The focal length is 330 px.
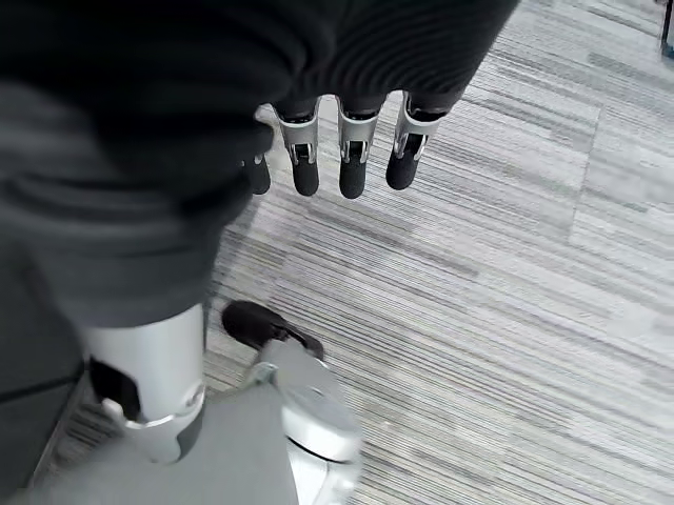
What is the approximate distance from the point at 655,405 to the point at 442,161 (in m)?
0.59

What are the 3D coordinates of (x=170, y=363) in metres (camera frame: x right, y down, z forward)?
(-0.035, 0.022, 0.078)

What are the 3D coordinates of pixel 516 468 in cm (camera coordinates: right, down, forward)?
(33.5, 34.5, 57.1)

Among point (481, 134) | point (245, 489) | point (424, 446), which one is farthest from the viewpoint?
point (481, 134)

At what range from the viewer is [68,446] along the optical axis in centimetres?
55.4

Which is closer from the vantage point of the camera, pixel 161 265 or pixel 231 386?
pixel 161 265

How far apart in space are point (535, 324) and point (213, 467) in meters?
0.62

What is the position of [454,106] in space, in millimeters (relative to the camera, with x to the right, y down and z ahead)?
(266, -321, 666)

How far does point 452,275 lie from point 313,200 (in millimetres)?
295

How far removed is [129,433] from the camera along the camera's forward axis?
8.7cm

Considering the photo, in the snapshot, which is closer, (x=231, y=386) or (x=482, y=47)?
(x=482, y=47)

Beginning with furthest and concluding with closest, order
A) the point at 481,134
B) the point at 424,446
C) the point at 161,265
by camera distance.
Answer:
the point at 481,134, the point at 424,446, the point at 161,265

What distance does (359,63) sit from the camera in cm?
7.4

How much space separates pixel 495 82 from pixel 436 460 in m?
0.73

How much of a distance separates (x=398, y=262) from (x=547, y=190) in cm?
32.4

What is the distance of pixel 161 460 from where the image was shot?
101mm

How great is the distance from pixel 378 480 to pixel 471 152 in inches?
24.58

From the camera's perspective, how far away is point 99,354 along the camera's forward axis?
71 millimetres

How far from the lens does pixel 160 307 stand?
69mm

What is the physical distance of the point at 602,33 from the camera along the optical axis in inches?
27.47

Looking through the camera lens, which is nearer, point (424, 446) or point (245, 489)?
point (245, 489)

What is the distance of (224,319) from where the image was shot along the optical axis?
579 mm

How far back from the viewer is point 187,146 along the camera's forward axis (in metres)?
0.05
